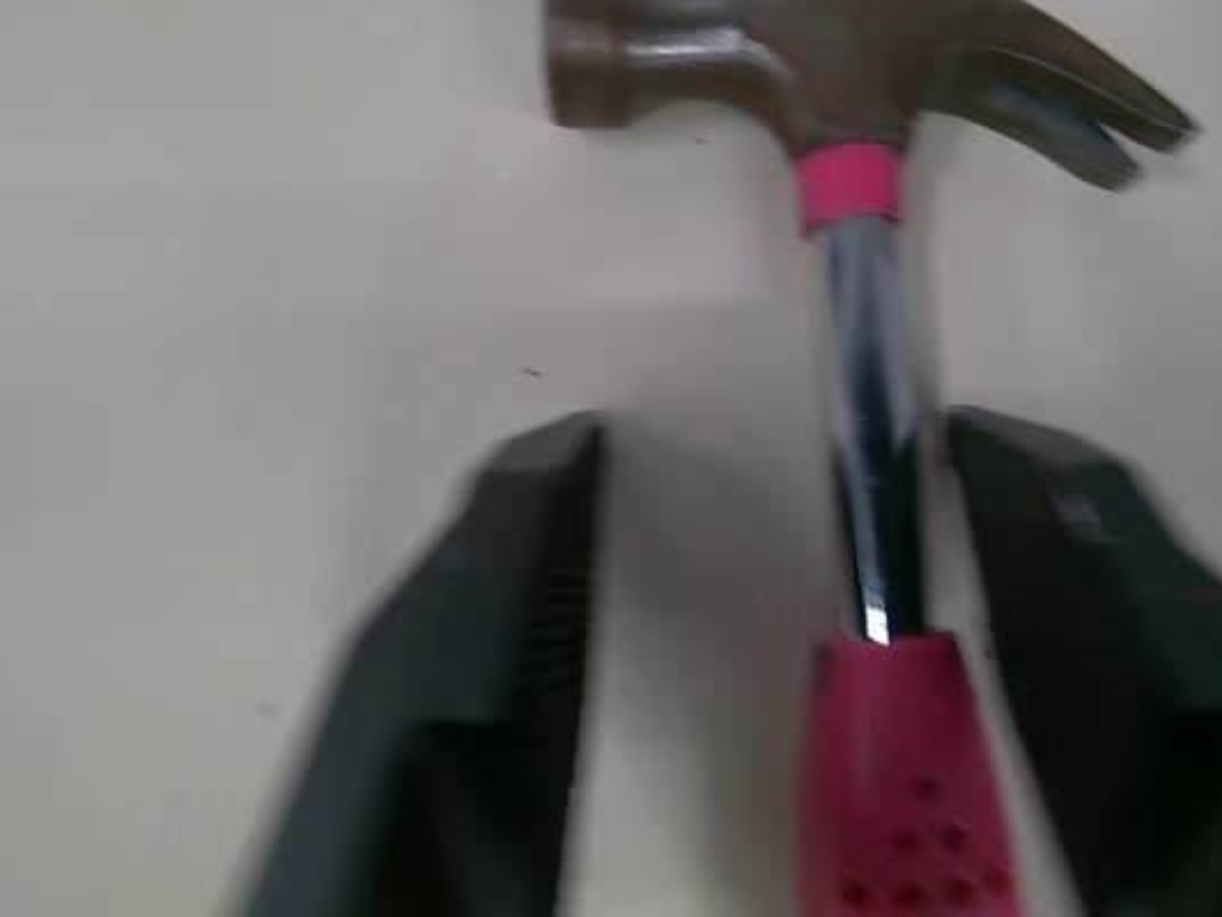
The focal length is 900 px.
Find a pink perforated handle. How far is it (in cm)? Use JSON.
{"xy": [903, 812], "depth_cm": 8.6}
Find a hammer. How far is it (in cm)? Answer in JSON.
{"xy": [830, 44], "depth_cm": 10.1}
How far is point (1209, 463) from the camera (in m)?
0.097
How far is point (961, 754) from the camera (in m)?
0.088
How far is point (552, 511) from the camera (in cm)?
8.8
